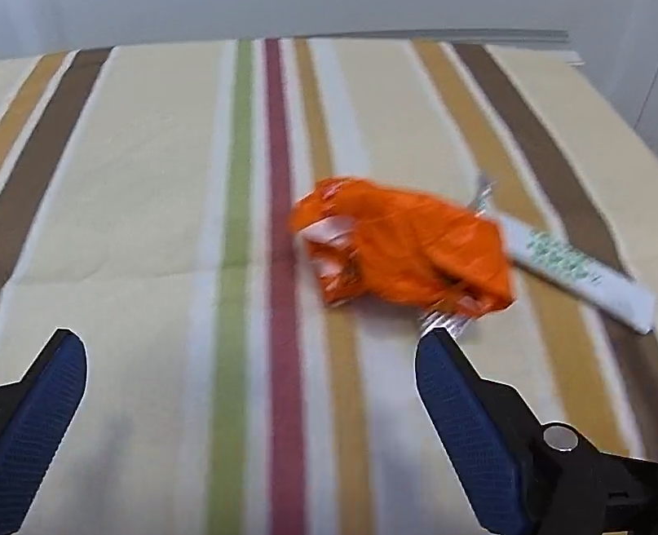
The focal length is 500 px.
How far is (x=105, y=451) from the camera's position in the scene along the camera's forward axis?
0.498ft

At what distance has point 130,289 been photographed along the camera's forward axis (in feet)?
0.638

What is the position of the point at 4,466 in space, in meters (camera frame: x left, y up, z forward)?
(0.052, -0.035, 0.067)

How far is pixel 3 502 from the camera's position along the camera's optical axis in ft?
0.209

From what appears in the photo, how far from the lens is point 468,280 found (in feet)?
0.526

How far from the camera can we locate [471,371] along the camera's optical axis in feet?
0.331

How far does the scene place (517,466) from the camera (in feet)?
0.248

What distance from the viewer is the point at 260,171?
0.244 metres

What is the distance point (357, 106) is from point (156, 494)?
230 mm

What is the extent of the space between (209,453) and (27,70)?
12.47 inches

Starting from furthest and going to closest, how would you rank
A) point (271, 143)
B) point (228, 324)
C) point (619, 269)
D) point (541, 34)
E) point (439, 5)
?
point (541, 34)
point (439, 5)
point (271, 143)
point (619, 269)
point (228, 324)

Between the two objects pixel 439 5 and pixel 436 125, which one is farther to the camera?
pixel 439 5

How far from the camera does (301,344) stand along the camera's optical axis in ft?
0.608

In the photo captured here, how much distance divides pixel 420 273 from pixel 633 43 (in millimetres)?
641

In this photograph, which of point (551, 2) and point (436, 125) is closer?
point (436, 125)

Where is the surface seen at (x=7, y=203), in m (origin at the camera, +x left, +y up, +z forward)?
(0.165, 0.030, 0.221)

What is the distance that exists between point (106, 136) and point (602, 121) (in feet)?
1.039

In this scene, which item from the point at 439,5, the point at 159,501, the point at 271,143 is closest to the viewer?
the point at 159,501

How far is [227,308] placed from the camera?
0.633 ft

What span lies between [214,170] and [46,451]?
7.14 inches

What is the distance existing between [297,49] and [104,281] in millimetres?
219

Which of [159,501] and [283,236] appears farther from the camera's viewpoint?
[283,236]

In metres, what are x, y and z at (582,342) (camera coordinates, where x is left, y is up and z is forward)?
(-0.106, -0.033, 0.189)
